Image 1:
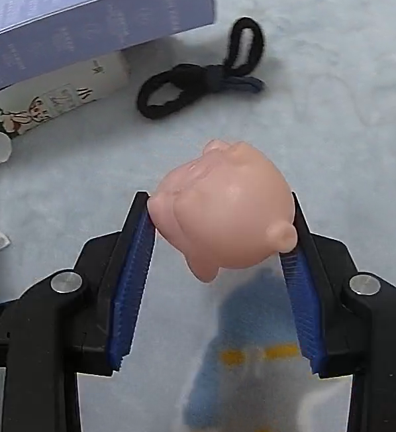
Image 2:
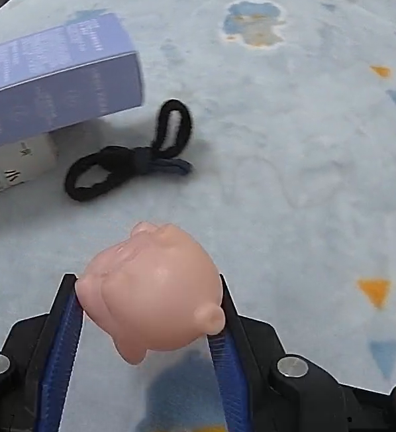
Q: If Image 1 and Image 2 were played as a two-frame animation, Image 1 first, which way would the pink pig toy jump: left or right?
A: left
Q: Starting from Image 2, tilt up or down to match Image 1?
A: down
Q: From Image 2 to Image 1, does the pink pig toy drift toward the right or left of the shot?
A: right
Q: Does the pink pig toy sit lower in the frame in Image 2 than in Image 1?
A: yes
